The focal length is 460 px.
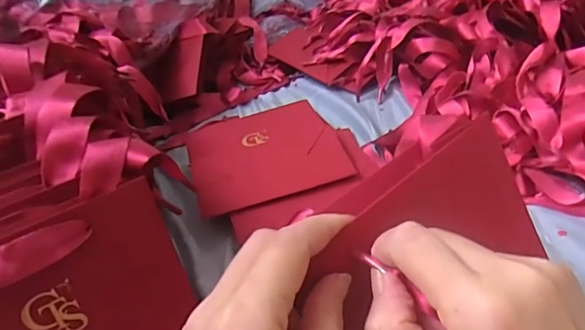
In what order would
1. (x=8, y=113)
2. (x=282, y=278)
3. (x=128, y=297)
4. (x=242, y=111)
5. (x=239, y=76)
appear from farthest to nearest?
(x=239, y=76), (x=242, y=111), (x=8, y=113), (x=128, y=297), (x=282, y=278)

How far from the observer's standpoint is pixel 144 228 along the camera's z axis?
10.41 inches

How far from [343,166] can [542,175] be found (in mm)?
175

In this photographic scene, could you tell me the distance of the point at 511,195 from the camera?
0.249 meters

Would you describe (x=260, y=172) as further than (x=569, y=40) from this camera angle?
No

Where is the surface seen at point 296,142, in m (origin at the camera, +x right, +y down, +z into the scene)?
(0.004, -0.022, 0.447)

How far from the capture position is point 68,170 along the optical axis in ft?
0.867

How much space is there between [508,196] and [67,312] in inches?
9.66

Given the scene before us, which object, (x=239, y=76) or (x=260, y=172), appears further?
(x=239, y=76)

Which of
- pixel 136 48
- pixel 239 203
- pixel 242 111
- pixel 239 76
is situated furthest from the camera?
pixel 239 76

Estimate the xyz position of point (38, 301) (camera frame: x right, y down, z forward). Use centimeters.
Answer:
(-13.3, 7.1, 24.2)

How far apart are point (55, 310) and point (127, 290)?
3.7 cm

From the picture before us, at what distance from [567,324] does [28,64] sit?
35.6 cm

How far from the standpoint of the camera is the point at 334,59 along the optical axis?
0.608 m

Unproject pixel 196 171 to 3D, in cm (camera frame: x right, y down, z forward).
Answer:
(-8.8, 0.6, 42.7)

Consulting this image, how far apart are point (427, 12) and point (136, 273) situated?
0.451m

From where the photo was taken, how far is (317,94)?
0.599 m

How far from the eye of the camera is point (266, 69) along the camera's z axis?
2.173ft

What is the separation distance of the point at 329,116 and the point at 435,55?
139mm

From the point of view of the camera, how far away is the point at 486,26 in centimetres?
52.4

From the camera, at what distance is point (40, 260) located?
23.7 cm

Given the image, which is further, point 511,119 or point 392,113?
point 392,113

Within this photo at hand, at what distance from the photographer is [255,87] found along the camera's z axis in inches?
24.94
